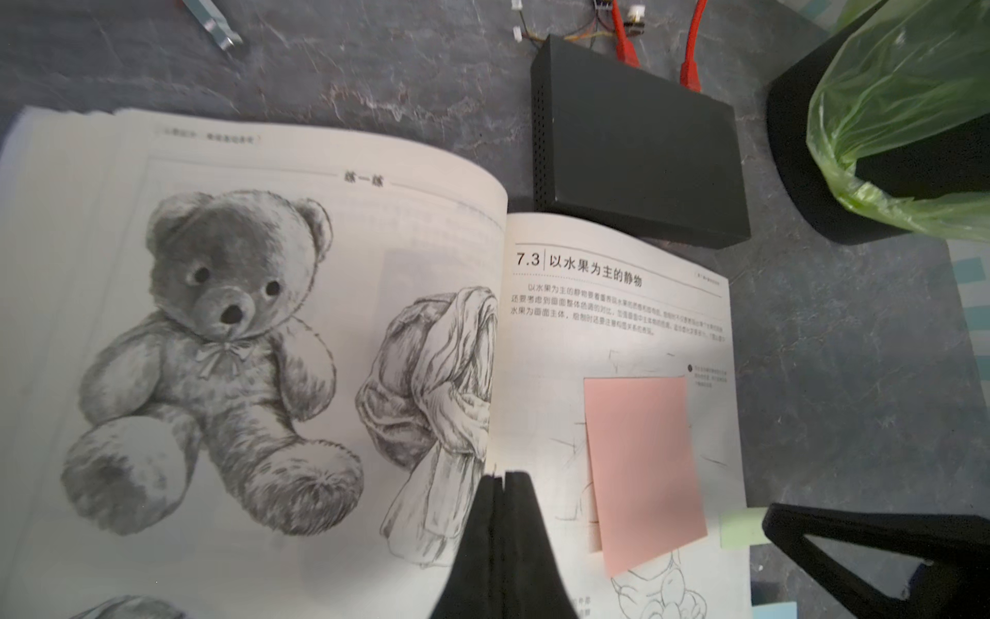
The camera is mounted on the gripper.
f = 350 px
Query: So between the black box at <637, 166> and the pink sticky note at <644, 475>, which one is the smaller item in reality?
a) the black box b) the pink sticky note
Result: b) the pink sticky note
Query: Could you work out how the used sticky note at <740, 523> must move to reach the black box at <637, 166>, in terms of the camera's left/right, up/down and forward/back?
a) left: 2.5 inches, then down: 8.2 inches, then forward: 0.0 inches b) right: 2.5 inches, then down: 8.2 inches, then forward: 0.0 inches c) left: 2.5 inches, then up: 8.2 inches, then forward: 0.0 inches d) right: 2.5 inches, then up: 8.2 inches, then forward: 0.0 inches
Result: c) left: 2.5 inches, then up: 8.2 inches, then forward: 0.0 inches
